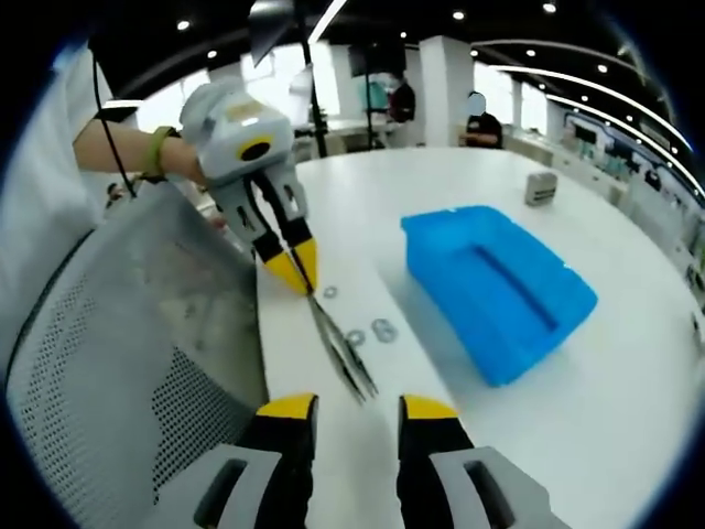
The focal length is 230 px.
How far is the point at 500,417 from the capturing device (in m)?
0.120

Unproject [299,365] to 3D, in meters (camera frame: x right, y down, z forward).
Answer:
(-0.044, 0.064, 0.168)

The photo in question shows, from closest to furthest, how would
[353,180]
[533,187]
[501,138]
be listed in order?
[533,187], [353,180], [501,138]

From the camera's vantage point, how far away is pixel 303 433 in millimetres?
69

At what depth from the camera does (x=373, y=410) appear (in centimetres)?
13.9

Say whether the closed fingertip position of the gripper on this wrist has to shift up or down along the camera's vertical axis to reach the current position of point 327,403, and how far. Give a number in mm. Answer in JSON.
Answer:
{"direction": "down", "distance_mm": 22}

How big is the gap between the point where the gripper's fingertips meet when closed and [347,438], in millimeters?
39

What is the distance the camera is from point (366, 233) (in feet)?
0.988

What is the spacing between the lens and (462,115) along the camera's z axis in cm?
277.1

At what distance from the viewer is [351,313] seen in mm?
202

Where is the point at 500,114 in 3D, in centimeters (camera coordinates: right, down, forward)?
(320.4, -371.7, 342.4)

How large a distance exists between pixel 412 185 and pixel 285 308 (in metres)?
0.355

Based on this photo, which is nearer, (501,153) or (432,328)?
(432,328)

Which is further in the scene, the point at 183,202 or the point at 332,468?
the point at 183,202

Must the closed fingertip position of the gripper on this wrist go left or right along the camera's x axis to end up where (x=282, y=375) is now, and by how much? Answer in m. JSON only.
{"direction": "left", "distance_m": 0.060}

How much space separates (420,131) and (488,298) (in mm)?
4596

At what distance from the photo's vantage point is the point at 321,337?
0.186 m

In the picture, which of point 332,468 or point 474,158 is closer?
point 332,468

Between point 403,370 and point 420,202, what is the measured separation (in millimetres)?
297

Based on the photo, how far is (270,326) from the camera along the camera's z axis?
0.197 meters

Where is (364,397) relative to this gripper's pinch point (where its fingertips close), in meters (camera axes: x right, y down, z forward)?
(0.001, 0.017, 0.021)

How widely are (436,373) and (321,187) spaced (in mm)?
420

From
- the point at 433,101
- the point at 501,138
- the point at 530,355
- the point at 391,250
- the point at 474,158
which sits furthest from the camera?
the point at 433,101

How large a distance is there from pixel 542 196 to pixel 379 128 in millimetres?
1934

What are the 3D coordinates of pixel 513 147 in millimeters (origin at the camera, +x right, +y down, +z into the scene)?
(2094, -1787, 2192)

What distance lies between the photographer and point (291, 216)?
0.647ft

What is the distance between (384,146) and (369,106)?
670 millimetres
